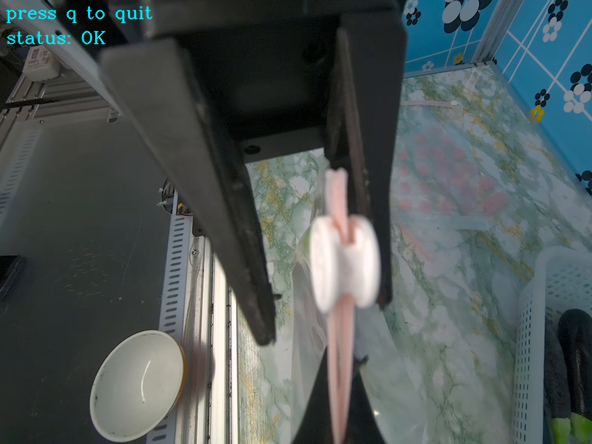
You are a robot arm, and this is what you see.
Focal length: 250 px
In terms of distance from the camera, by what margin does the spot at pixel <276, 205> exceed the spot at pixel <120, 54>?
~17.7 inches.
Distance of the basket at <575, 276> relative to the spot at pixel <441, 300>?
~7.4 inches.
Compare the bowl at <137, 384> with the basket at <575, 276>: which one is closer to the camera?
The basket.
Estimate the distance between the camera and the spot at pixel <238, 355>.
~16.1 inches.
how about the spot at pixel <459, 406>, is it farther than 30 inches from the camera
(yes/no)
No.
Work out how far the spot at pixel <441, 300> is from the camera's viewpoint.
~15.7 inches.
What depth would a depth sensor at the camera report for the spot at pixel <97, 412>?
~14.3 inches.
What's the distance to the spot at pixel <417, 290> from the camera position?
~16.2 inches.
